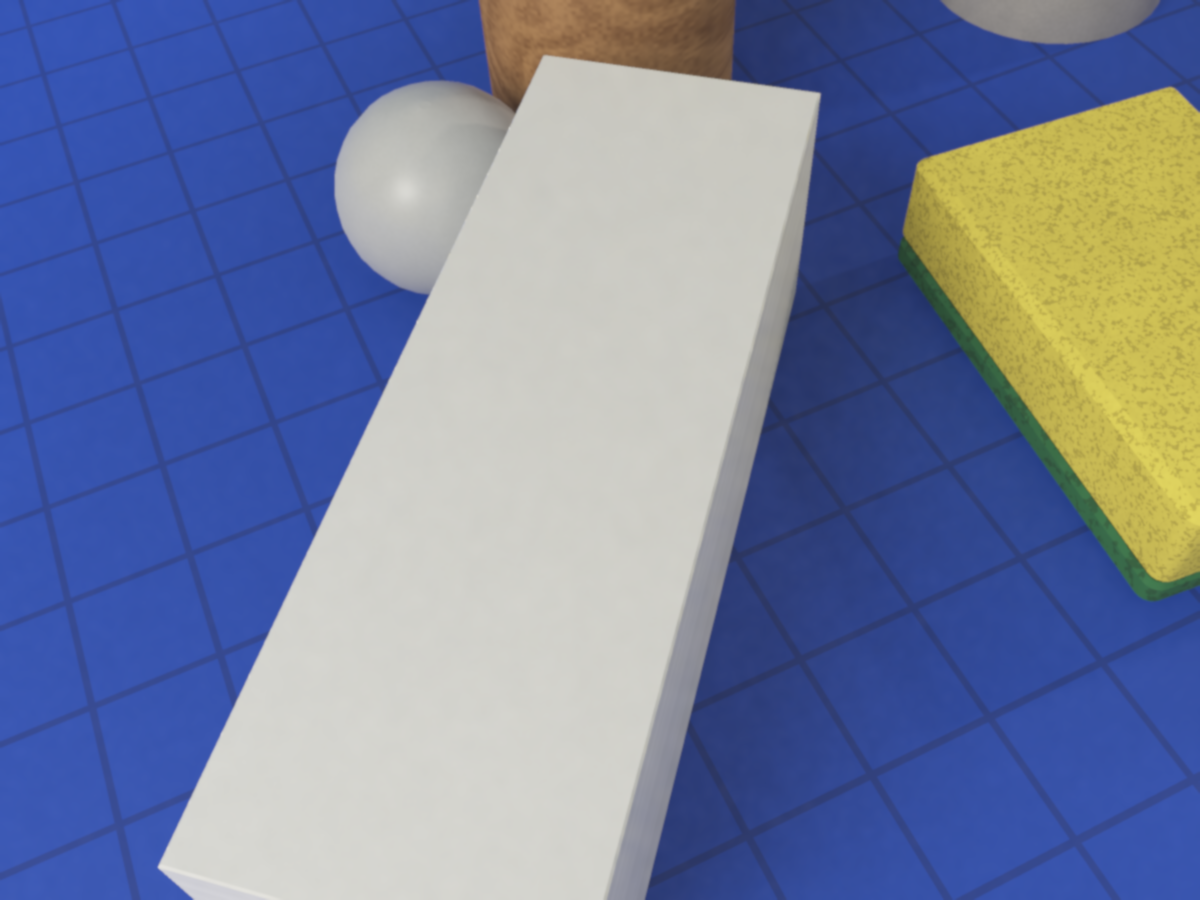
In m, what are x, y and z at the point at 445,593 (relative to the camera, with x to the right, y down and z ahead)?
(-0.020, 0.019, 0.160)

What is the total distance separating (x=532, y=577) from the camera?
0.526ft

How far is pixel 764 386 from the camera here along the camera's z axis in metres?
0.22

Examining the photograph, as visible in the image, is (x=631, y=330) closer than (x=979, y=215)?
Yes

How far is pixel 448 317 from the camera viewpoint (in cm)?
18.8

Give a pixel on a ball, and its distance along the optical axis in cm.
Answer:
(416, 176), 22.7 cm

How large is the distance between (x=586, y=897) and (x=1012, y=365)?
0.451 feet

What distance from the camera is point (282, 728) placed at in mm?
150

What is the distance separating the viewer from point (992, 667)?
0.675 feet

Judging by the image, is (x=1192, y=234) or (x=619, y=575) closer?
(x=619, y=575)

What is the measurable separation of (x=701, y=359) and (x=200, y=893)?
98 millimetres

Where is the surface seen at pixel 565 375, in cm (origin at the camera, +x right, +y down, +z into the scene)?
(-0.5, -1.1, 18.0)

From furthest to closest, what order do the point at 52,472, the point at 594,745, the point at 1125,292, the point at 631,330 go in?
the point at 52,472 → the point at 1125,292 → the point at 631,330 → the point at 594,745

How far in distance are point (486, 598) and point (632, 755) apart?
2.9 cm

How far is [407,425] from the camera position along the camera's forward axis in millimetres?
176

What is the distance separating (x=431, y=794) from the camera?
0.473ft

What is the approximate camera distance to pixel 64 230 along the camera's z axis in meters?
0.28
